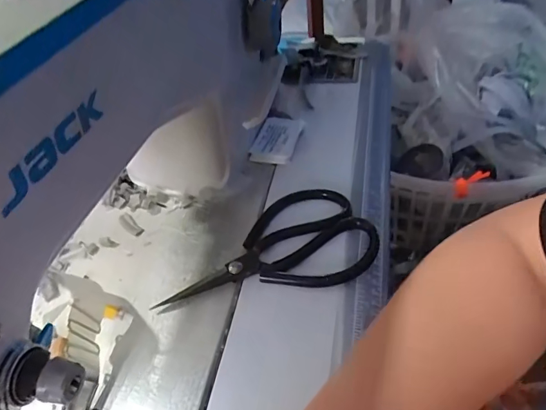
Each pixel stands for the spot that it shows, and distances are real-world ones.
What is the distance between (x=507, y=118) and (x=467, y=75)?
0.578ft

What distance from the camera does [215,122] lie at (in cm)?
36.3

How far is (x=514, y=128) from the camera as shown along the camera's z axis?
667 millimetres

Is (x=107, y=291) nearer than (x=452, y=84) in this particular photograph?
Yes

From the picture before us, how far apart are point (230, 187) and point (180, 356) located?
6.78 inches

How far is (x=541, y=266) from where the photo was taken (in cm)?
26.1

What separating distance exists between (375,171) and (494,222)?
556 mm

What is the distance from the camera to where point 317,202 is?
0.410 m

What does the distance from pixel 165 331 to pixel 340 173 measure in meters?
0.543

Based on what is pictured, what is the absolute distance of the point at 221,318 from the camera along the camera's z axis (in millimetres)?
334

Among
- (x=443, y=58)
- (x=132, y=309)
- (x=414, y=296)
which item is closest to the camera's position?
(x=414, y=296)

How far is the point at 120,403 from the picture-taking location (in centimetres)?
29.7

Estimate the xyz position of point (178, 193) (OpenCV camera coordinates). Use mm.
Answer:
(-94, -11, 432)

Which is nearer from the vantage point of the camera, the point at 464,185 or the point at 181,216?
the point at 181,216

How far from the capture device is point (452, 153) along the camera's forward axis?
67.2cm

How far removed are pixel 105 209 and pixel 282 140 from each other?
0.197m

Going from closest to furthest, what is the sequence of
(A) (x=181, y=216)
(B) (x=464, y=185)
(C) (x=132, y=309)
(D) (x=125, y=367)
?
(D) (x=125, y=367), (C) (x=132, y=309), (A) (x=181, y=216), (B) (x=464, y=185)

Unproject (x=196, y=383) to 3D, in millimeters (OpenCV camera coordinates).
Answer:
(-53, 123, 300)

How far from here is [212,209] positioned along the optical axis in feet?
1.372

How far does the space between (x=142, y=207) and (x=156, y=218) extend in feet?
0.076

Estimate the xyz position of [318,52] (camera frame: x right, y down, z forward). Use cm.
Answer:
(6.4, -21.5, 61.4)

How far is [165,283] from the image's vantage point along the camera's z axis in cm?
36.4

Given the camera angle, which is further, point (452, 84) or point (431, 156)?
point (452, 84)
